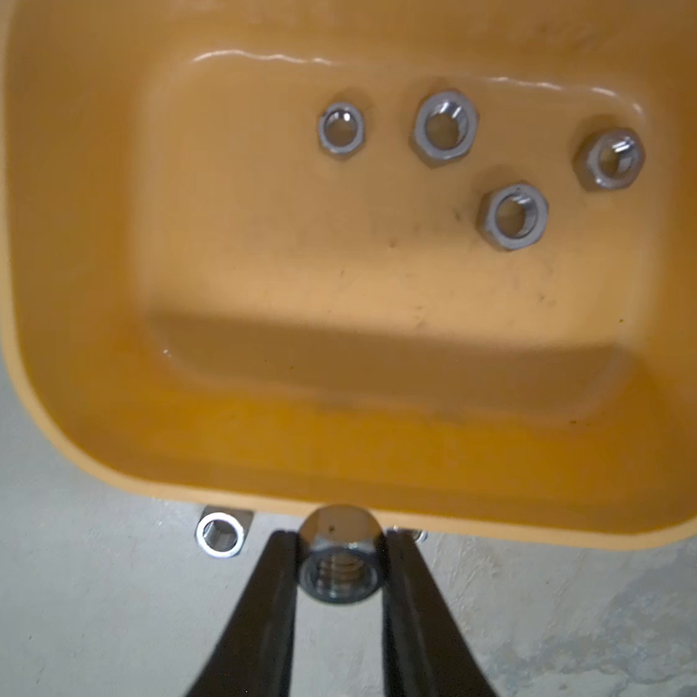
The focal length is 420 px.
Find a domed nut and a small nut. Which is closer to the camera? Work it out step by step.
Domed nut: at (341, 537), depth ~ 8.6 cm
Small nut: at (610, 158), depth ~ 17.3 cm
Compare the depths: 8.6 < 17.3
Answer: domed nut
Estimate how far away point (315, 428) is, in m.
0.182
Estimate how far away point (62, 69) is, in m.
0.142
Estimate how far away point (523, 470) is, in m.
0.168
